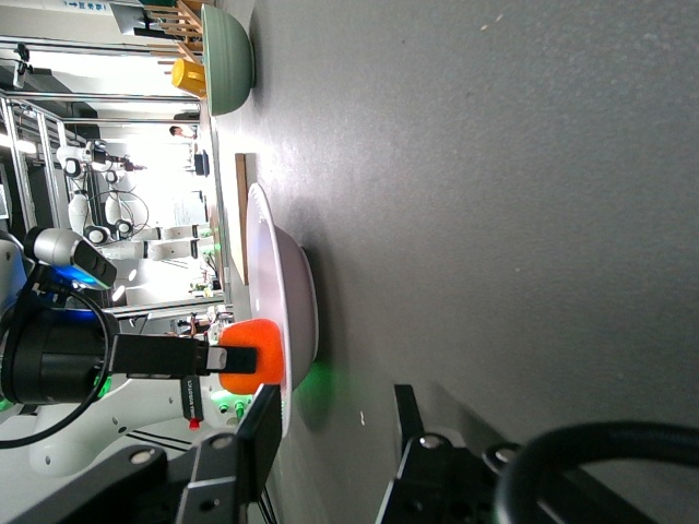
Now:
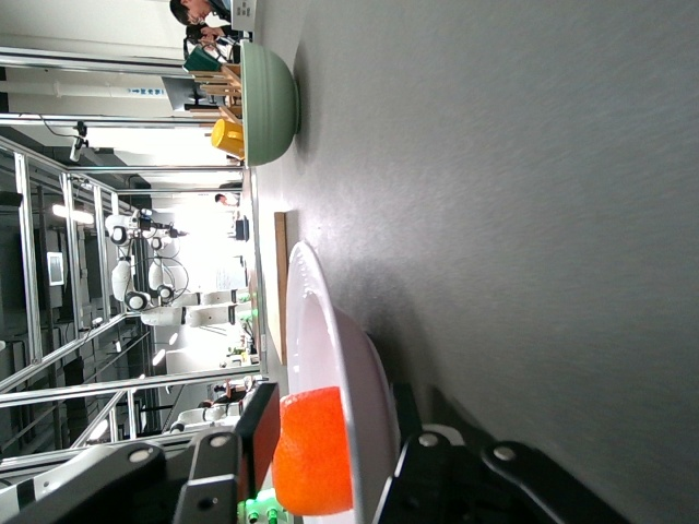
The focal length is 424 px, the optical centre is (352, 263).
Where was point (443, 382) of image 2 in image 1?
[336, 266]
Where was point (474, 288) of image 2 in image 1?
[346, 212]
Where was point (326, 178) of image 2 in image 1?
[275, 132]
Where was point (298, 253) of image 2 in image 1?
[254, 193]
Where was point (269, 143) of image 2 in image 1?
[229, 96]
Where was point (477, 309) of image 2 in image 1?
[347, 223]
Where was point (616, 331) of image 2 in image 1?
[382, 226]
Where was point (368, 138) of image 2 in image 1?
[300, 111]
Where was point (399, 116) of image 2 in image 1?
[316, 104]
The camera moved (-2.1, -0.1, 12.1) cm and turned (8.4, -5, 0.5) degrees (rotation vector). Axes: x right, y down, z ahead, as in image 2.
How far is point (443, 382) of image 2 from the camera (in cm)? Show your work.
In image 1: (336, 266)
Lens distortion: small
Without the rotation = (336, 266) rotated by (-8.4, 5, -0.5) degrees = (373, 329)
Parallax in x = 373 - 443 = -70 px
Pixels from centre = 373 - 352 = 21 px
Depth = (focal length × move right - pixels from centre × move ahead) / parallax = (424 × (-2.1) - 21 × 12.1) / (-70) = (-890.4 - 254.1) / (-70) = -1144.5 / (-70) = 16.4 cm
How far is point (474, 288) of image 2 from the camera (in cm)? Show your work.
In image 1: (346, 212)
Lens distortion: small
Without the rotation = (346, 212) rotated by (-8.4, 5, -0.5) degrees = (383, 274)
Parallax in x = 383 - 474 = -91 px
Pixels from centre = 383 - 352 = 31 px
Depth = (focal length × move right - pixels from centre × move ahead) / parallax = (424 × (-2.1) - 31 × 12.1) / (-91) = (-890.4 - 375.1) / (-91) = -1265.5 / (-91) = 13.9 cm
